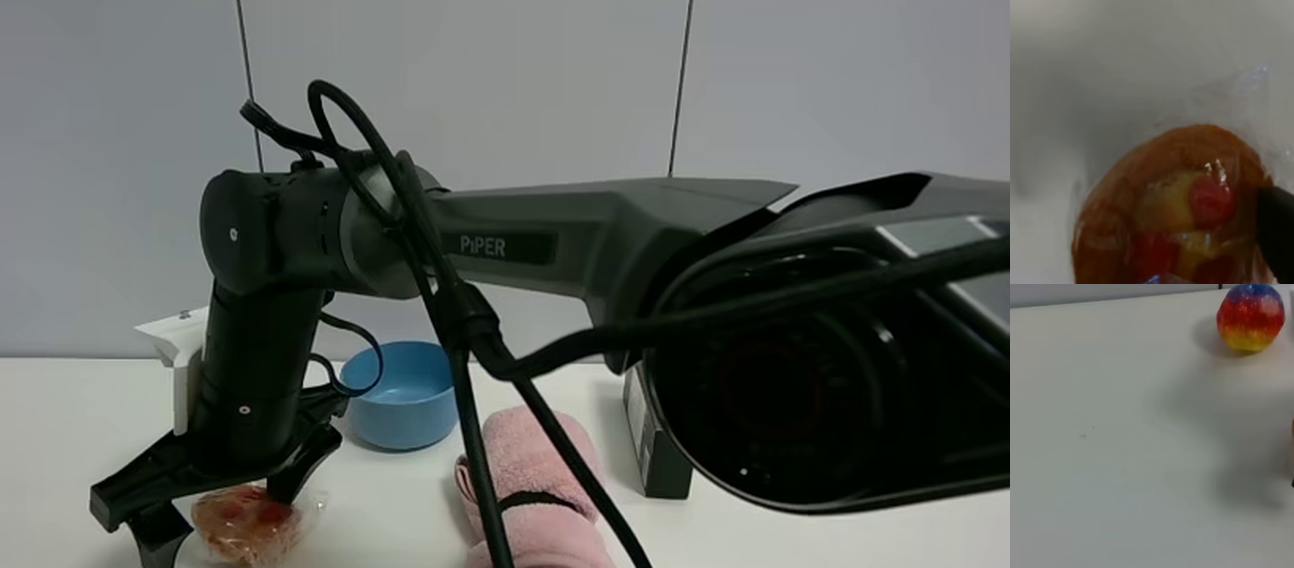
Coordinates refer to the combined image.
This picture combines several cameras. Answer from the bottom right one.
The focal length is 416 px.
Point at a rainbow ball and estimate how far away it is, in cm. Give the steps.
Position in the image: (1251, 317)
Opposite edges: (1223, 300), (1277, 333)
Apparent size = sqrt((1277 - 1223)**2 + (333 - 300)**2) = 63 px
Real size ~ 7.6 cm
Distance = focal length * real size / apparent size = 416 * 7.6 / 63 = 50.2 cm
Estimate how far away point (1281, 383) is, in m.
0.493
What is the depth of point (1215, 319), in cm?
59.1
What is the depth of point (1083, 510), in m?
0.401
